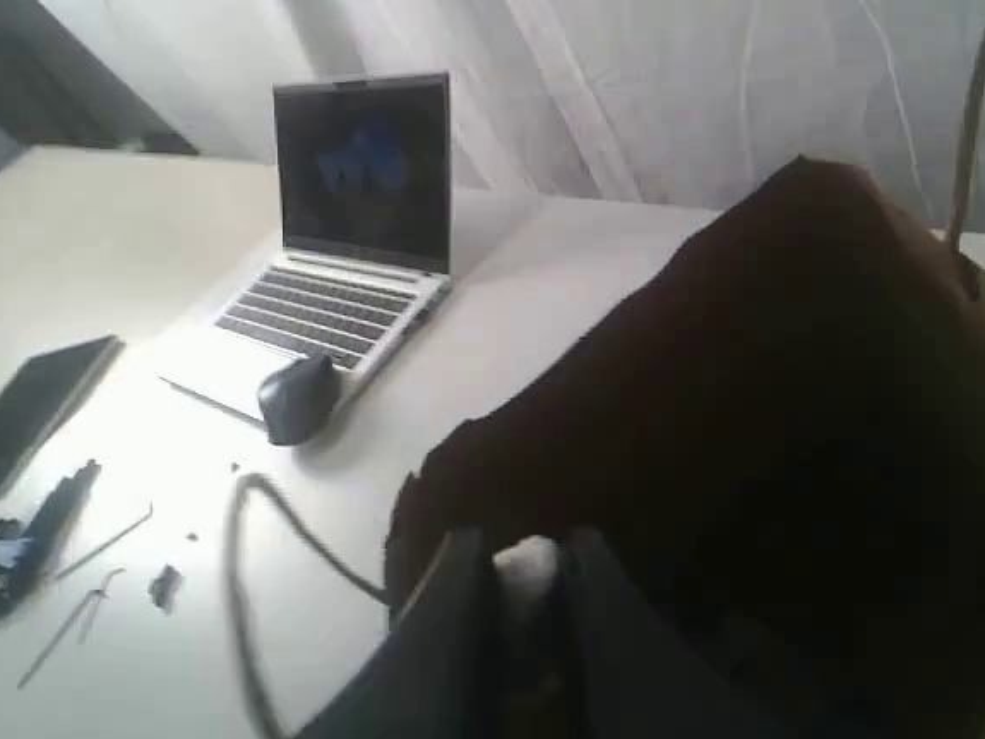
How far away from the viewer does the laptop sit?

approx. 914 mm

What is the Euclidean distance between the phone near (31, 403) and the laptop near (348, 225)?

approx. 440 mm

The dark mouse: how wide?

approx. 79 mm

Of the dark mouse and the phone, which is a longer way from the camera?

the phone

